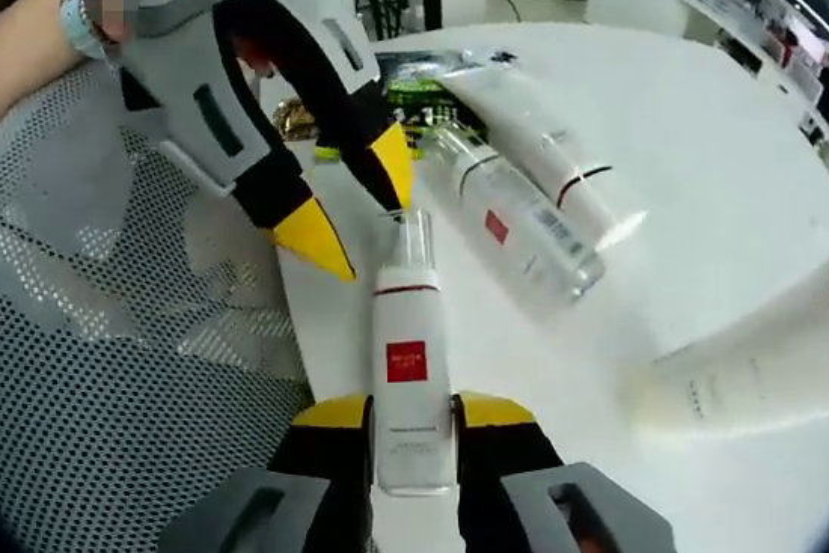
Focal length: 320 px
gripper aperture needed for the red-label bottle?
The red-label bottle: about 2.7 cm.

